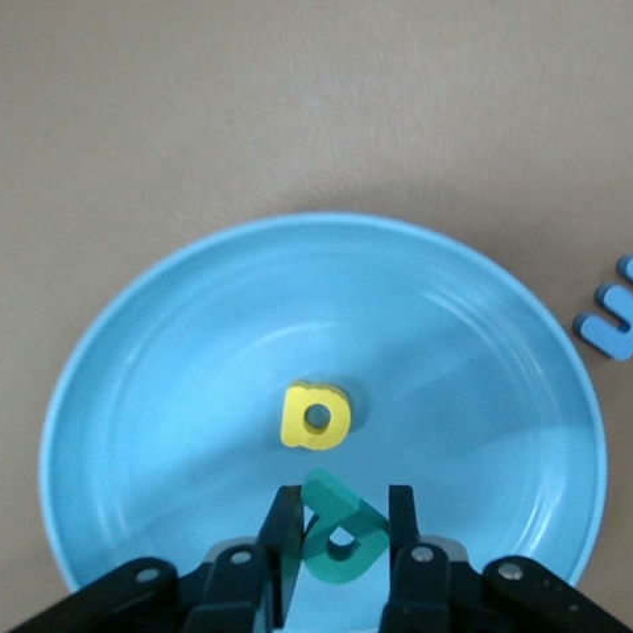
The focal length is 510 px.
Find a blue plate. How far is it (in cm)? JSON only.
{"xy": [165, 458], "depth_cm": 19.3}
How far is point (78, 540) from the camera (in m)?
0.183
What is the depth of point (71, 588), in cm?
17.9
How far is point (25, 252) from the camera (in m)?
0.182
